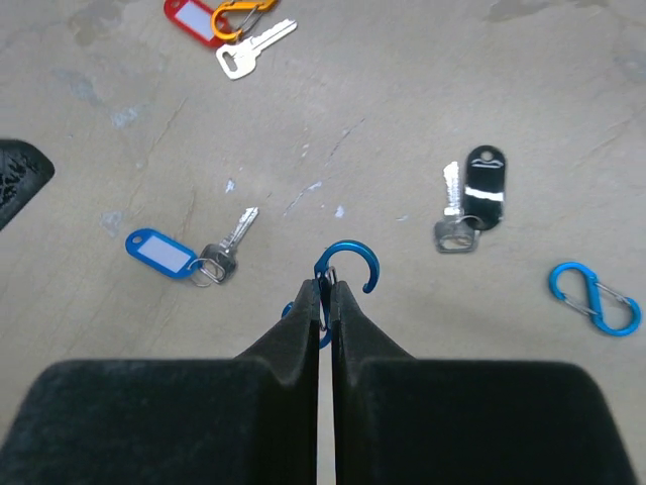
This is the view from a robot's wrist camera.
The camera sees the point at (428,279) at a depth of 23.2 cm.
The camera sees the point at (151,348) at a depth of 25.6 cm.
Seen from the camera, the point at (235,377) lies at a depth of 3.4 cm.
Measured from the camera, the point at (189,258) is 24.7 cm away.
Looking through the camera, the point at (297,235) is about 24.3 cm away.
